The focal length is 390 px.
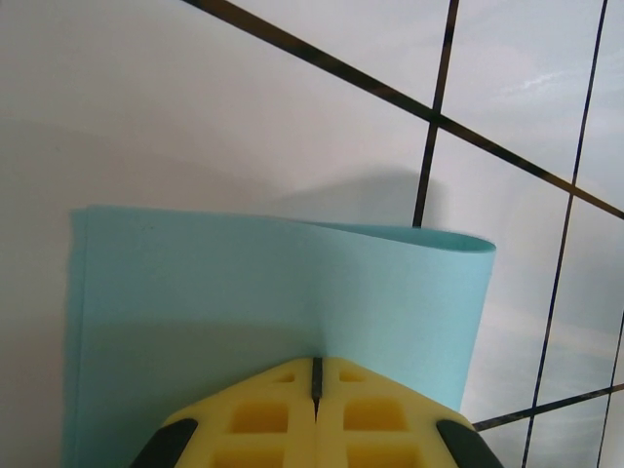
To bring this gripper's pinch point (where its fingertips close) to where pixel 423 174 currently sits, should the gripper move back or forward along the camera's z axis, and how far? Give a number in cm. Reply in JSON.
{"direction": "forward", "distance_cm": 1.8}

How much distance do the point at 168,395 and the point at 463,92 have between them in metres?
0.115

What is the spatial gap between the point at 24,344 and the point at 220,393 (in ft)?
0.110

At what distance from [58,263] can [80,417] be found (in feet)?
0.091

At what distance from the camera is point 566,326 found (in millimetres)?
182

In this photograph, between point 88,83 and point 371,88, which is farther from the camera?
point 371,88

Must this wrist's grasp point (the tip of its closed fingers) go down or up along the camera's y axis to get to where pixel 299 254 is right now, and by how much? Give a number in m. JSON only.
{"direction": "up", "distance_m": 0.030}

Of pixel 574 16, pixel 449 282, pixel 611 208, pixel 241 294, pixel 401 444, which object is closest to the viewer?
pixel 401 444

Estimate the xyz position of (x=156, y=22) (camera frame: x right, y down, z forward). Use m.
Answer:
(-0.027, -0.038, 0.067)

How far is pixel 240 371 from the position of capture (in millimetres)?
81

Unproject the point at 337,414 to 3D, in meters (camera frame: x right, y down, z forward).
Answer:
(0.005, 0.031, 0.066)

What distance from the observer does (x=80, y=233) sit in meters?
0.064

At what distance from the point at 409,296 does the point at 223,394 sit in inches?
2.01

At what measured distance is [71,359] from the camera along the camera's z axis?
6.5 centimetres

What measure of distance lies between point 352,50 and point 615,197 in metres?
0.186

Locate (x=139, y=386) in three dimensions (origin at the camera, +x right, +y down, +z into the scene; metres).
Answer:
(-0.032, 0.028, 0.072)

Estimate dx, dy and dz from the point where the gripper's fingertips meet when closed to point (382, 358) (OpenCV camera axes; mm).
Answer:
(17, -3, 4)

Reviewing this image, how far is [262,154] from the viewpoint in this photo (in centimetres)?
8.2

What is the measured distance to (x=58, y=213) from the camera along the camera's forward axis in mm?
62

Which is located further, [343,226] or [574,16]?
[574,16]

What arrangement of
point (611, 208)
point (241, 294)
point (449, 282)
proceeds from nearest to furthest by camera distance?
point (241, 294) → point (449, 282) → point (611, 208)

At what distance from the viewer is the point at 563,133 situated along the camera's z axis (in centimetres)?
15.9

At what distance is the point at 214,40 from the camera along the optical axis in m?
0.073

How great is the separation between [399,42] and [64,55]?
0.078 meters

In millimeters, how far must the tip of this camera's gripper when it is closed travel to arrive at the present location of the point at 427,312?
34

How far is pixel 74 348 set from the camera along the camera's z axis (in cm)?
6.5
